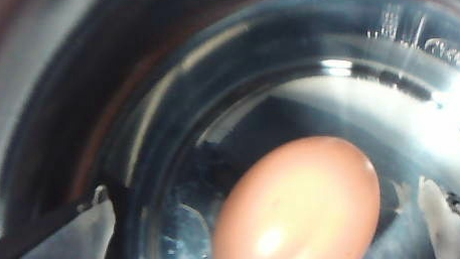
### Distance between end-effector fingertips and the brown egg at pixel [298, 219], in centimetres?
~1.4 centimetres

